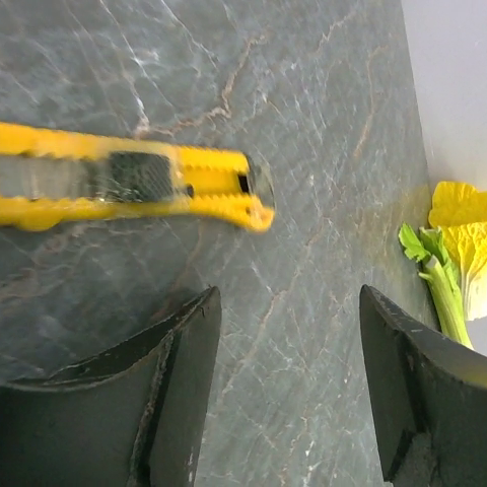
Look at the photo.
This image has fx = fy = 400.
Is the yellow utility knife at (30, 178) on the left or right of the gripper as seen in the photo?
left
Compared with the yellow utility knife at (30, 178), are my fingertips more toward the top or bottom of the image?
bottom
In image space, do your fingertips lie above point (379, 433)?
yes
